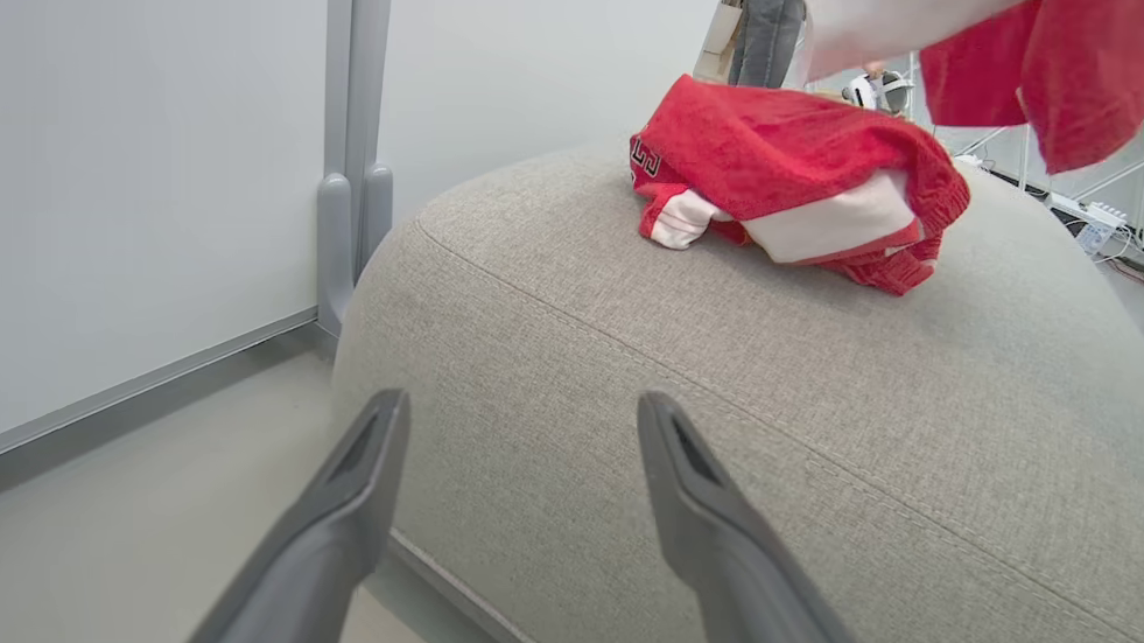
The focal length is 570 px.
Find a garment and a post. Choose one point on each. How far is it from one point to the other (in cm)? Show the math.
Garment: pixel (785, 169), depth ≈ 28.3 cm
Post: pixel (353, 152), depth ≈ 61.4 cm
Offset in the image plane ≈ 33.5 cm
Depth offset = 61.4 − 28.3 = 33.1 cm
Straight-line distance = √(offset in the image plane² + depth offset²) = √(33.5² + 33.1²) = 47.1 cm
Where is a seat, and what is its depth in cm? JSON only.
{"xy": [809, 419], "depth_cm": 26.0}
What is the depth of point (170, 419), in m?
0.589
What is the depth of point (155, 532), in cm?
48.9
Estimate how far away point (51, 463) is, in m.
0.517
